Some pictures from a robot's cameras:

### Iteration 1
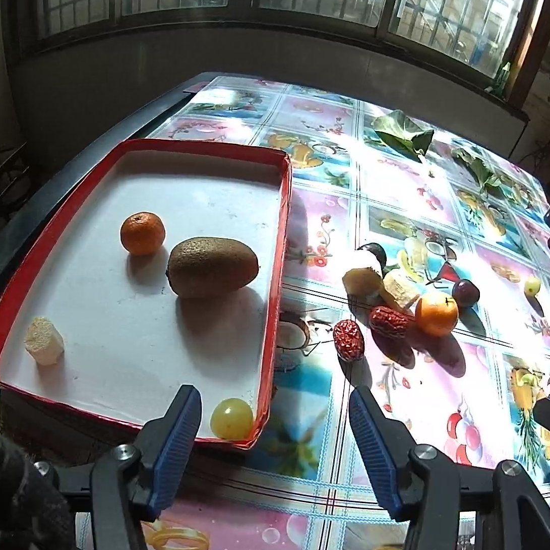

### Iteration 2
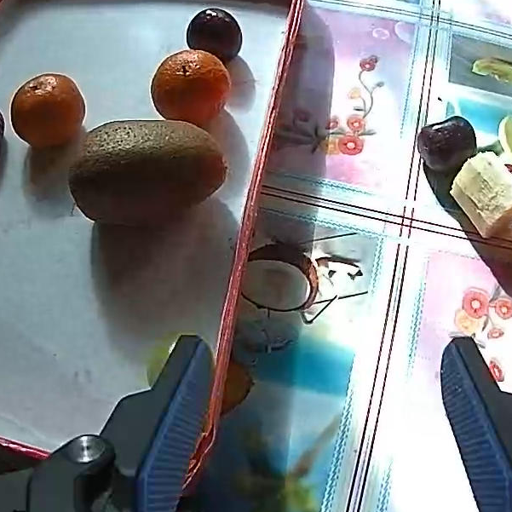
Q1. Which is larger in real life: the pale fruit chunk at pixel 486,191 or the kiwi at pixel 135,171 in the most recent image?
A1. The kiwi.

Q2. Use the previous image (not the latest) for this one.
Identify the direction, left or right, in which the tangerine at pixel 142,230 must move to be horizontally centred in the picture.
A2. Right.

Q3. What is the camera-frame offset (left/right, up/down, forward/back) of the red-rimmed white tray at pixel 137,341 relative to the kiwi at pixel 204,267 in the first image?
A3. 1.9 inches left, 1.9 inches down, 0.2 inches forward.

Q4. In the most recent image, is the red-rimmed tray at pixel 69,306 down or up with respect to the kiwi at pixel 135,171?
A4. Down.

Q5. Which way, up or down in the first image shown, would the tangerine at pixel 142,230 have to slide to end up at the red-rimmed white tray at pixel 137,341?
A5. Down.

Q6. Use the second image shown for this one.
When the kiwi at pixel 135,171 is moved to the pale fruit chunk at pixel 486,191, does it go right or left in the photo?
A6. Right.

